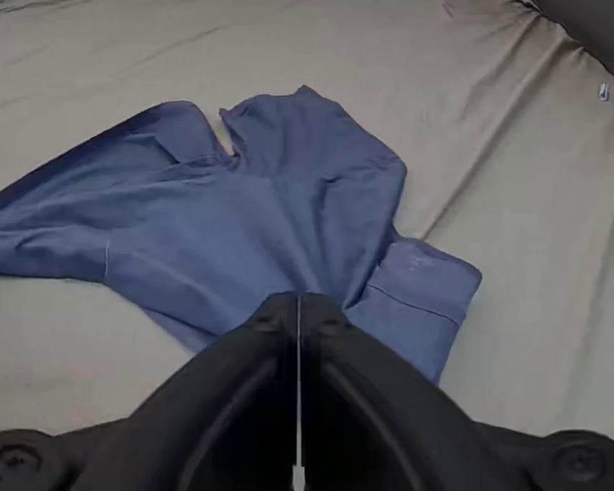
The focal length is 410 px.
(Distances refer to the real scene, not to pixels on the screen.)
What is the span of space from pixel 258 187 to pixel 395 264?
6.55 inches

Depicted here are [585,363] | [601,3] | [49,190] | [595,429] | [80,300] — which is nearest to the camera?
[595,429]

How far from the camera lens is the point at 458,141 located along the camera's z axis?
20.41 inches

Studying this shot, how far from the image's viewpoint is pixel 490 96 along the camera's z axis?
597 millimetres

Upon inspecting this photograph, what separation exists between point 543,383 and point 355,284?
0.186 metres

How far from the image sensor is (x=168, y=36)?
0.757 m

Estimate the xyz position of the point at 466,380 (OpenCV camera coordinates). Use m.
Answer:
(0.127, 0.115, 0.312)

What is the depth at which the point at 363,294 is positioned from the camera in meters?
0.345

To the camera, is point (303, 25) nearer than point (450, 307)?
No

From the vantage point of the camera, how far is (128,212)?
415mm

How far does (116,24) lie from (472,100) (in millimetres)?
839

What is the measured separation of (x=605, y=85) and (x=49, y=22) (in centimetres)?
140.4

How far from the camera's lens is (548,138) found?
52.4 centimetres

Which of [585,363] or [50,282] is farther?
[50,282]

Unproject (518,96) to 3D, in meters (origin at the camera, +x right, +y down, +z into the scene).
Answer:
(0.363, -0.232, 0.595)

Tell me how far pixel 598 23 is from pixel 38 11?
159.6 centimetres

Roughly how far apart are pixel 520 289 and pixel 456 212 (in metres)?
0.116

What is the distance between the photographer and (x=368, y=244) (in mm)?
386

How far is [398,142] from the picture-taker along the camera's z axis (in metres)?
0.517

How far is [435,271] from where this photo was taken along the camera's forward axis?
0.350m

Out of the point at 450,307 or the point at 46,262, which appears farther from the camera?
the point at 46,262

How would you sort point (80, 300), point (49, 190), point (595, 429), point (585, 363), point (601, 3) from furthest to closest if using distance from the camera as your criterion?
point (601, 3) → point (49, 190) → point (80, 300) → point (585, 363) → point (595, 429)

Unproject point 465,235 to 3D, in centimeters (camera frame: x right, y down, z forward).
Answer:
(16.8, -0.5, 41.5)
